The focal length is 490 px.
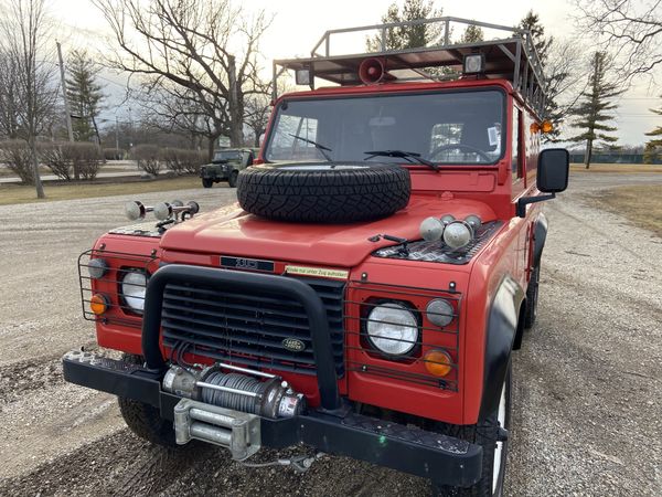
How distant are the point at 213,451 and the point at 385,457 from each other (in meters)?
1.75

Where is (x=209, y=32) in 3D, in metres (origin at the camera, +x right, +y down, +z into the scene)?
(-5.98, -10.58, 24.20)

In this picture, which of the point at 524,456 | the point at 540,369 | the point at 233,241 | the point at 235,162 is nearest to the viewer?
the point at 233,241

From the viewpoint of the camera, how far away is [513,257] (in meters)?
2.95

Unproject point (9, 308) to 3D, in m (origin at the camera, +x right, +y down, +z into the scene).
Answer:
(-3.78, 0.71, 5.81)

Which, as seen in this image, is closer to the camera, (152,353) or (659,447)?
(152,353)

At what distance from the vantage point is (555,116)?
2797cm

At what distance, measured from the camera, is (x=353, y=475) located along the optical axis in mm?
2949

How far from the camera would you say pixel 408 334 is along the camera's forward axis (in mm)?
2051

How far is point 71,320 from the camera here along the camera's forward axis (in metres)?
5.39

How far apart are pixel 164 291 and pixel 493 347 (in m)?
1.51

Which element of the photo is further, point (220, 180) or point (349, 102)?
point (220, 180)

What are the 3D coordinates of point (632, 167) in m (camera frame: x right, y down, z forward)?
(30.59, -8.22, 50.03)

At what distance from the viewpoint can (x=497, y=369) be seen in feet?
6.63

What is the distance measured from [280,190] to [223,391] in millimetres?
997

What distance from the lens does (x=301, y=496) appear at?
2.78 meters

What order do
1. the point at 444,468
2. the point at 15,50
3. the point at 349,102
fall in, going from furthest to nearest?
the point at 15,50, the point at 349,102, the point at 444,468

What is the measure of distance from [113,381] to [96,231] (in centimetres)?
971

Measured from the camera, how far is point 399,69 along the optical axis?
4297mm

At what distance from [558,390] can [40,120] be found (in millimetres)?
20906

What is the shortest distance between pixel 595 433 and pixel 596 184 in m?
27.6

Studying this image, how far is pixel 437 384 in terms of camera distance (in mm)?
1995
